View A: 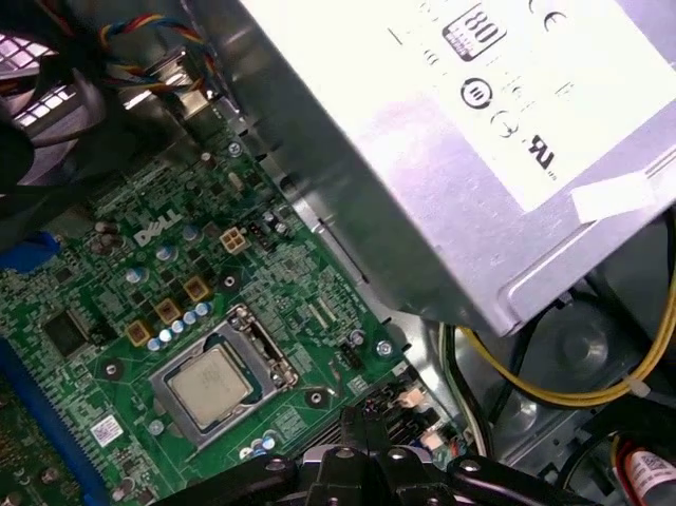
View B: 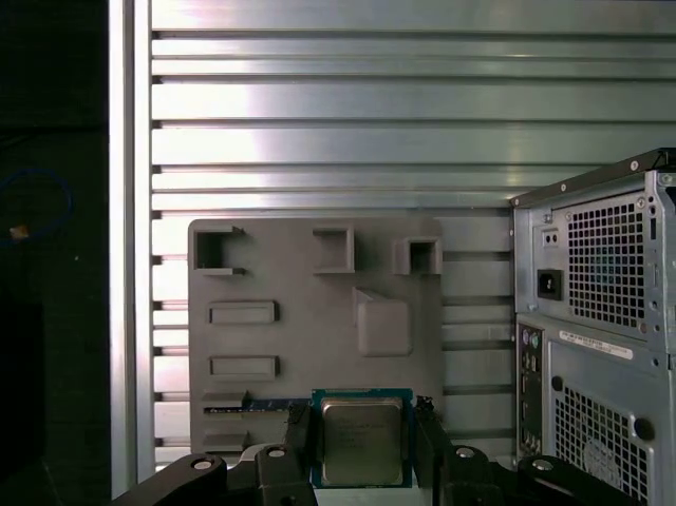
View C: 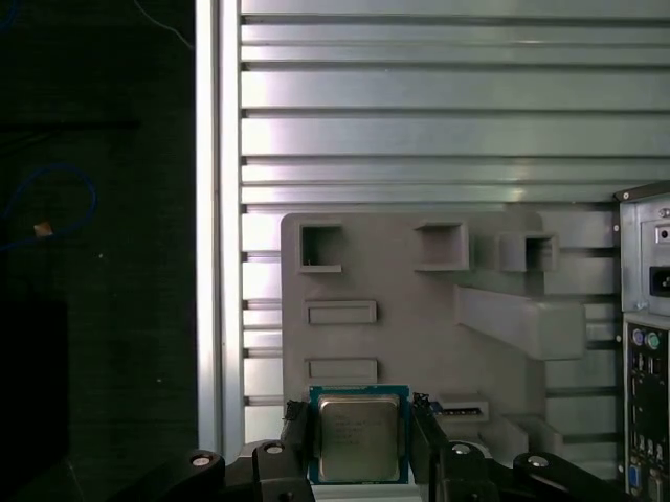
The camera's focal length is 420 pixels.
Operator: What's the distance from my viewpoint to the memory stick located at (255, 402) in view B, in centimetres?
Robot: 35.0cm.
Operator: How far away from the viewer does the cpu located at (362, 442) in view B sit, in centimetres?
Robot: 15.0cm.
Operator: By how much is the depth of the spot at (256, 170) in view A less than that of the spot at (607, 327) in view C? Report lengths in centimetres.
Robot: 12.6cm.
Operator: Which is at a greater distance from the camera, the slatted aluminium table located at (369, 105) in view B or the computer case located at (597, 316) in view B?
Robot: The slatted aluminium table.
